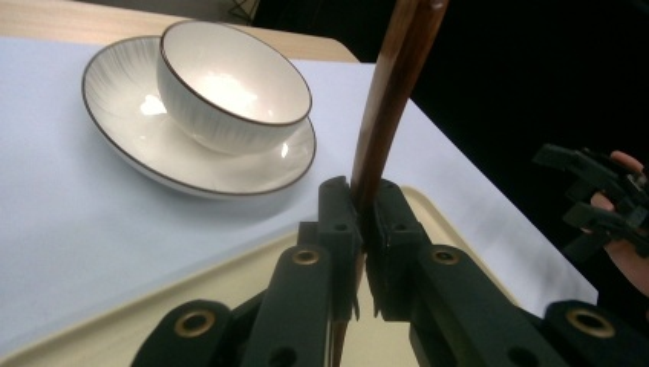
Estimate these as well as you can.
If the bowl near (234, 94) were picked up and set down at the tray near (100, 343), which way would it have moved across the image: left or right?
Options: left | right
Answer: left
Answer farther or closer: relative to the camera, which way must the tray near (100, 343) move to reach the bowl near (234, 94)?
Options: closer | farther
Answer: farther
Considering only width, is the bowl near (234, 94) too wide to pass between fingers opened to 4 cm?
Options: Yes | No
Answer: Yes
